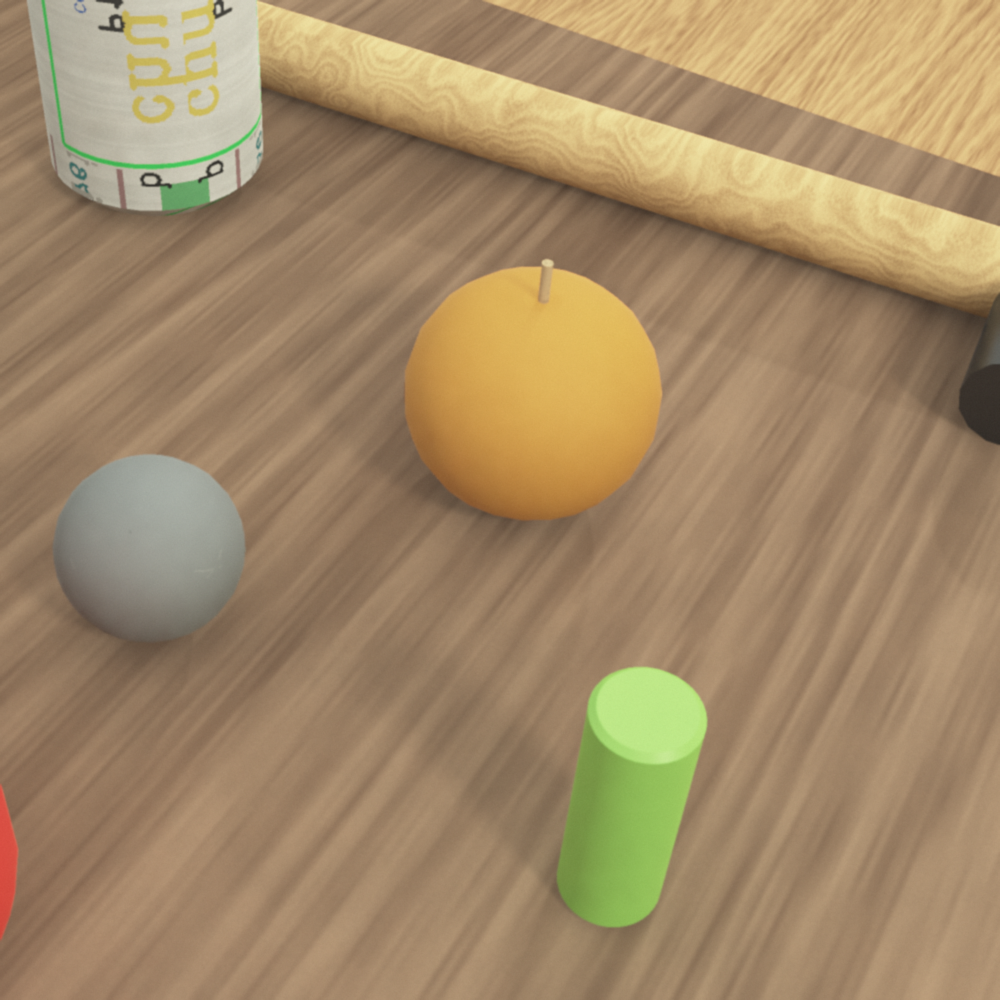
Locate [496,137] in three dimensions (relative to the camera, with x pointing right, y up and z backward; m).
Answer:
(-0.001, 0.108, -0.462)

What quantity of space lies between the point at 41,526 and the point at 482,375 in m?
0.110

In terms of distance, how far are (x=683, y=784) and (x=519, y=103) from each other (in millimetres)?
255

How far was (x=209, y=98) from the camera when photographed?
1.381 ft

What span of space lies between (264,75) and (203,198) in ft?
0.213

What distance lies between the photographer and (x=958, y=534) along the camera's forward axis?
0.379m

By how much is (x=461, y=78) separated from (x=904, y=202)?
0.135 meters

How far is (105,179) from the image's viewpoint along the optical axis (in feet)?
1.419

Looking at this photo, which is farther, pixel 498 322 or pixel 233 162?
pixel 233 162

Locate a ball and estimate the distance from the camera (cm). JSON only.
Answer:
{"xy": [149, 548], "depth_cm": 31.0}

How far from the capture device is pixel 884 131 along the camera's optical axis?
189.2 centimetres

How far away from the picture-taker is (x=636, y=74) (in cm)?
52.3

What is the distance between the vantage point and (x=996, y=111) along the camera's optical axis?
1945 millimetres

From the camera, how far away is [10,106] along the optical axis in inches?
18.94

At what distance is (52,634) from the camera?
337 millimetres

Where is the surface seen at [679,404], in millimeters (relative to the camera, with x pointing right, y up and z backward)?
(47, 25, -405)

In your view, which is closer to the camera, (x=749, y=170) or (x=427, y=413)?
(x=427, y=413)

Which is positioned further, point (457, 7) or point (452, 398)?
point (457, 7)
